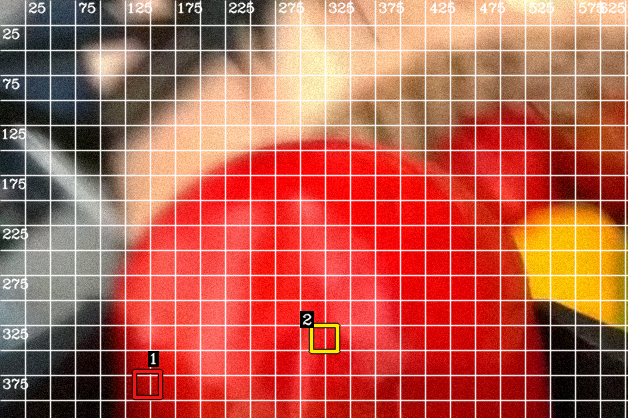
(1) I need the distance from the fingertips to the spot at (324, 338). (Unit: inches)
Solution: 1.2
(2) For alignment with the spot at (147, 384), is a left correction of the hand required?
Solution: yes
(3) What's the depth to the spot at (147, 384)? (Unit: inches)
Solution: 3.4
